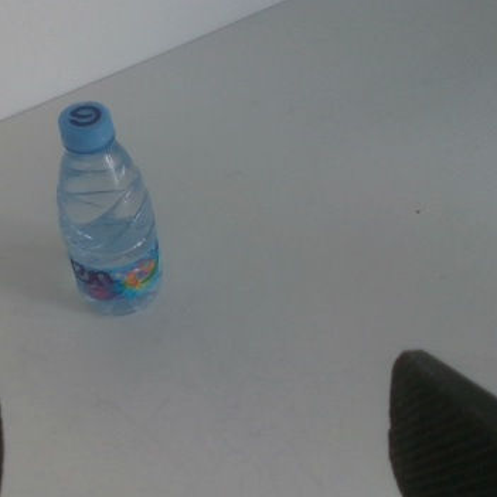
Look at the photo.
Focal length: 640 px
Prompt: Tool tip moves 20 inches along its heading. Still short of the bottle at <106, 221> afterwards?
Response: no

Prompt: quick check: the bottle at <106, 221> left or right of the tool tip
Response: left

